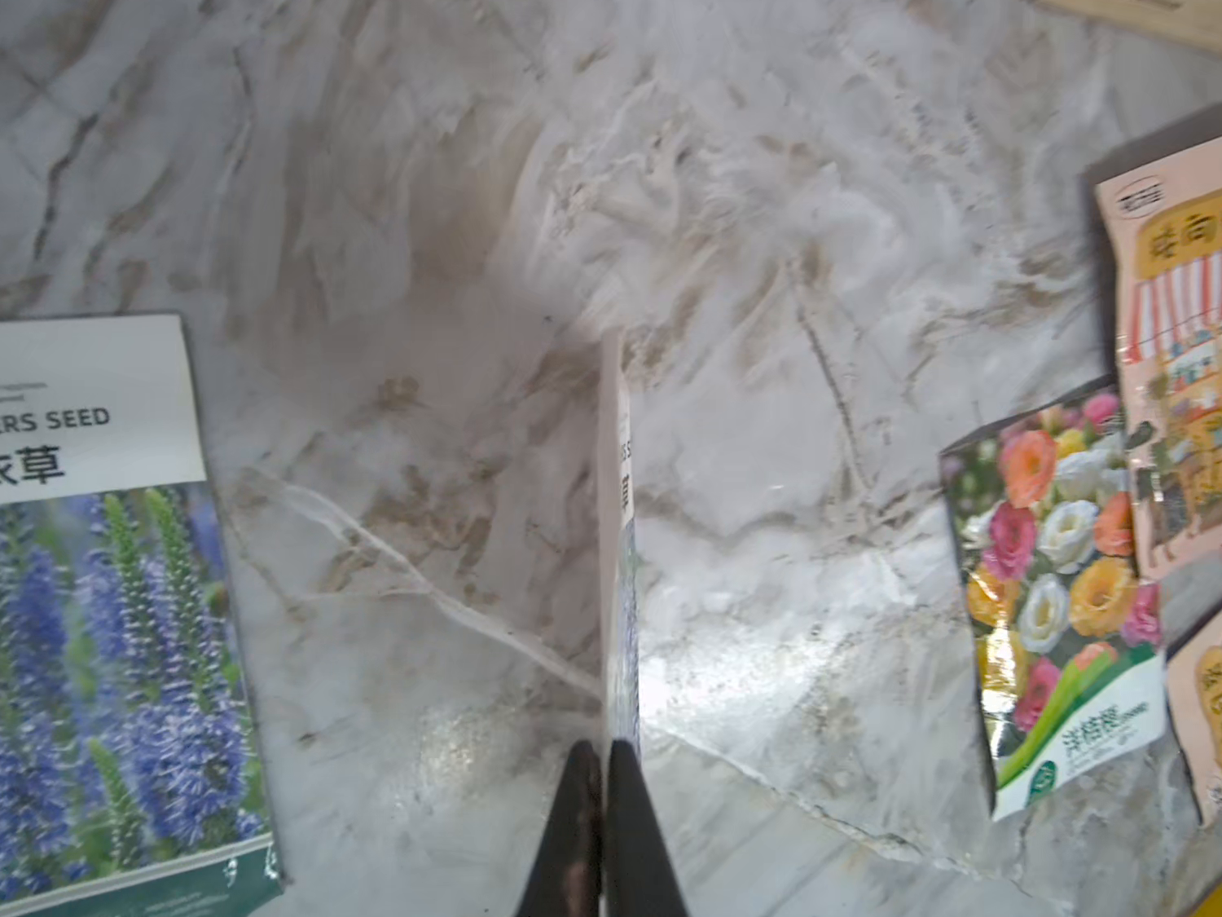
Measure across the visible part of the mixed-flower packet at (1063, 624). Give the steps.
Real size ≈ 17.4 cm
Edges: (1031, 413), (1085, 770)
Size in pixels = √((1085 - 1031)² + (770 - 413)²) = 361 px
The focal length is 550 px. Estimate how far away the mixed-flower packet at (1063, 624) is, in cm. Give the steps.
Depth = focal length × real size / size in pixels = 550 × 17.4 / 361 = 26.5 cm
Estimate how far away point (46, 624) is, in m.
0.15
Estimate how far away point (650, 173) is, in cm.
18.3
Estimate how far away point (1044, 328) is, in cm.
23.5
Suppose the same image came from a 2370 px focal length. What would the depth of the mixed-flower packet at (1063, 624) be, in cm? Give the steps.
Depth = focal length × real size / size in pixels = 2370 × 17.4 / 361 = 114.2 cm
